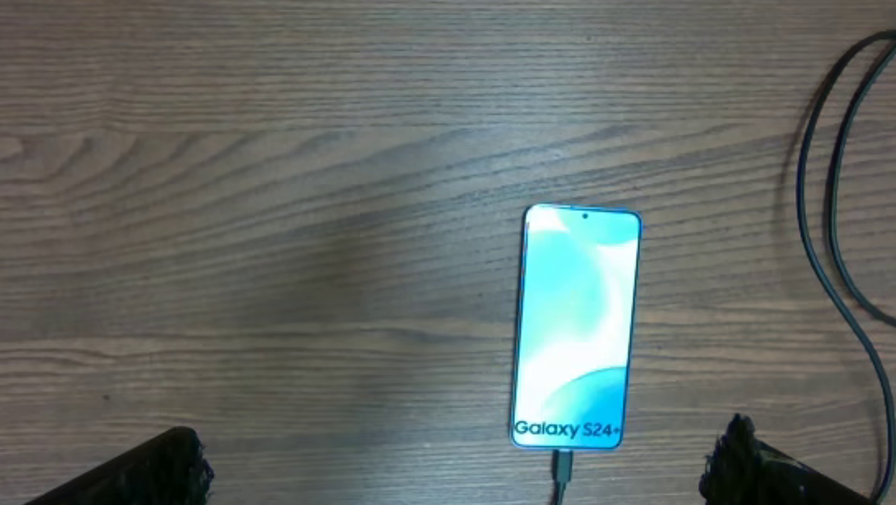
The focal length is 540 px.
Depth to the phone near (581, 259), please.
Roughly 0.340 m

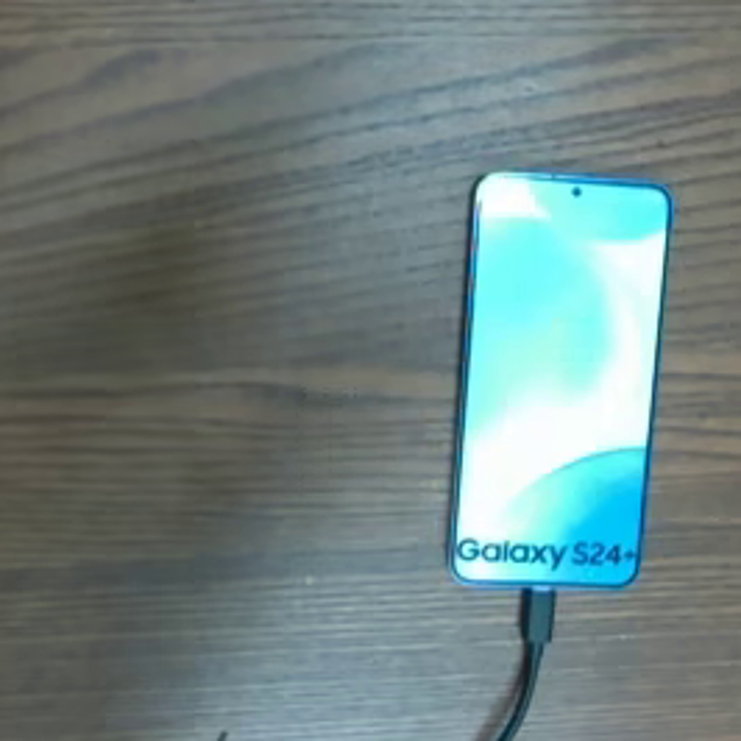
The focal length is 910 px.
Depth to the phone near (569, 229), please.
Roughly 0.339 m

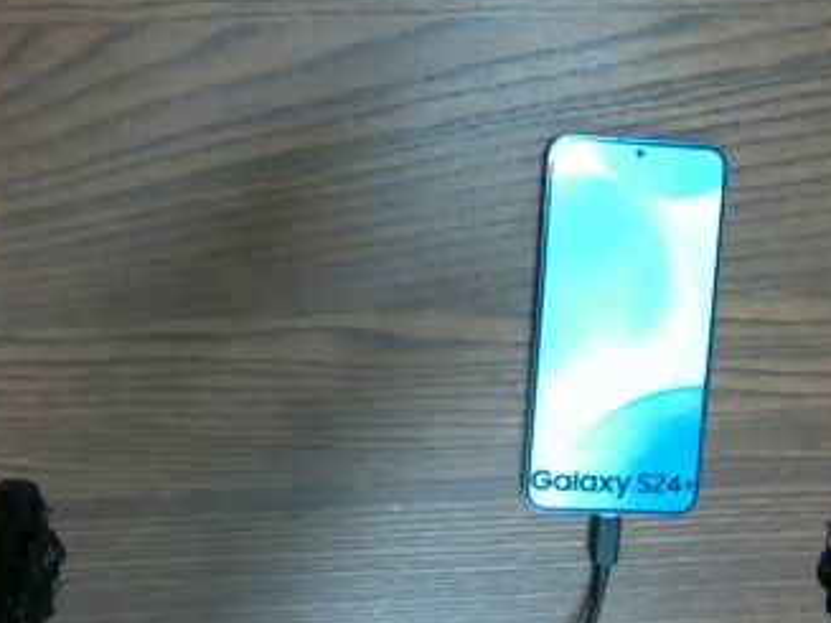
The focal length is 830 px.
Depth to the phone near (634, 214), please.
Roughly 0.340 m

